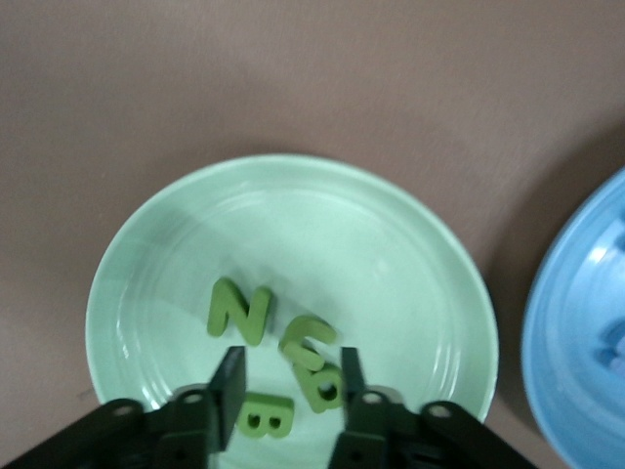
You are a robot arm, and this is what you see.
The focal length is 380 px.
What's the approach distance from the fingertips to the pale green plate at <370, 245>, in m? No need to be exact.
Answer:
0.03
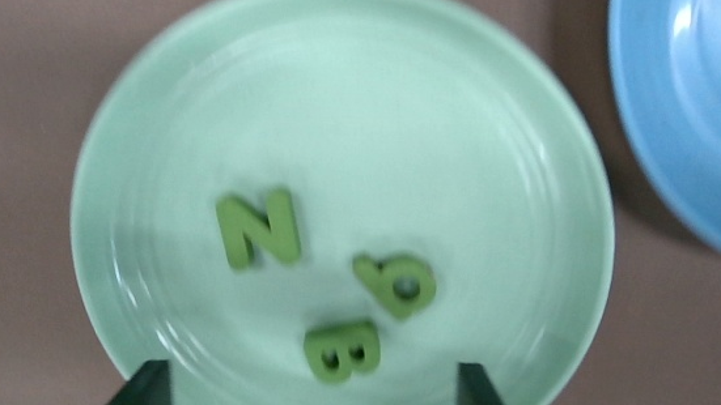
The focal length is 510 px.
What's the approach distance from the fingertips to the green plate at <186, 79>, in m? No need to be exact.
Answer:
0.03
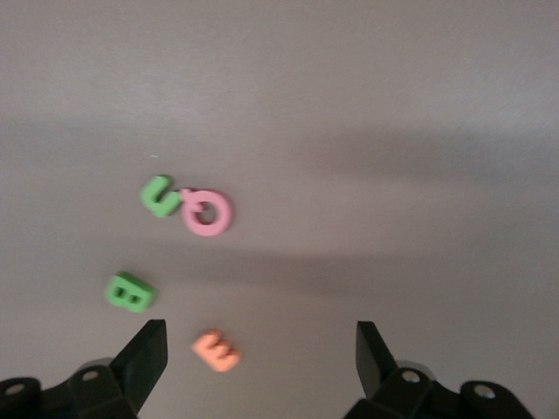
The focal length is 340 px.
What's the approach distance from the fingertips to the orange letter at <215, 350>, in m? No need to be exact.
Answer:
0.09
